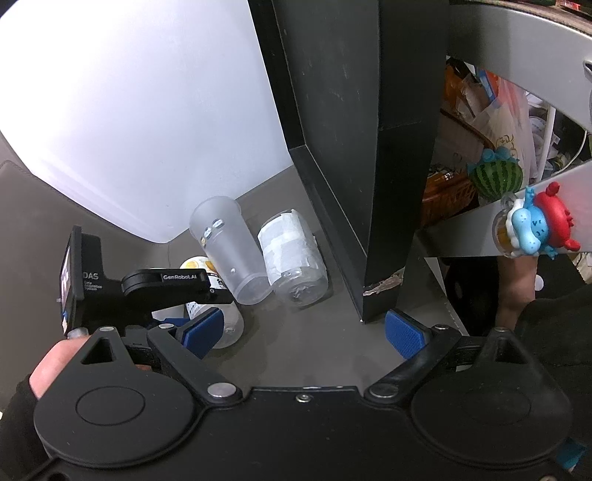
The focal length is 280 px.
Could you check which is nearer to the camera, the black cabinet at <355, 129> or the spot at <441, 73>?
Answer: The spot at <441, 73>
Could you check which is nearer to the camera, the spot at <525, 231> or the spot at <123, 260>?
Answer: The spot at <525, 231>
Could you check which is nearer to the camera, the spot at <201, 384> or the spot at <320, 304>?
Answer: The spot at <201, 384>
Quick one: depth of the spot at <339, 171> (cm)?
Answer: 32.5 cm
Tell me how far into the scene the spot at <244, 355> sits, measured from the camera. Give it in cm.
Answer: 31.6 cm
how far between the spot at <320, 304> and the spot at <201, 384>
Give it in cm.
Answer: 26.6 cm
Please compute the straight-line distance between the black cabinet at <355, 129> and the spot at <525, 231>. Give it in cm.
Answer: 16.5 cm
Find the distance between the spot at <244, 355> and the spot at <123, 260>. Give it in cm.
Answer: 31.1 cm
